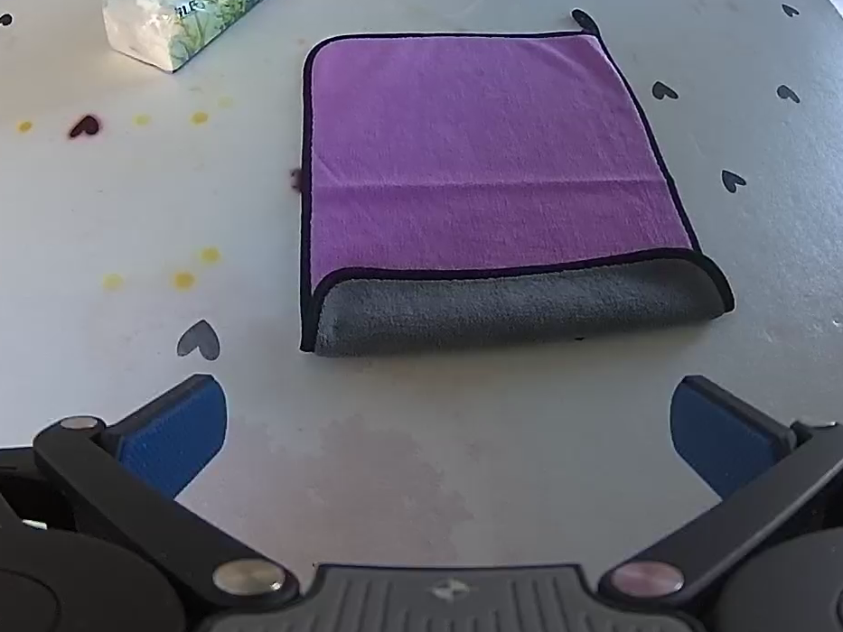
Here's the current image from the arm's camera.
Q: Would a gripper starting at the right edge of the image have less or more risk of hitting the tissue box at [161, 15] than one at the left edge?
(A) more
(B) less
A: B
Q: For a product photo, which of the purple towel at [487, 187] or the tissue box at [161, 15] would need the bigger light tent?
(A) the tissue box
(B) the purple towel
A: B
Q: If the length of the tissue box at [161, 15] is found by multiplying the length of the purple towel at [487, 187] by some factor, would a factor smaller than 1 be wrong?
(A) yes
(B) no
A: B
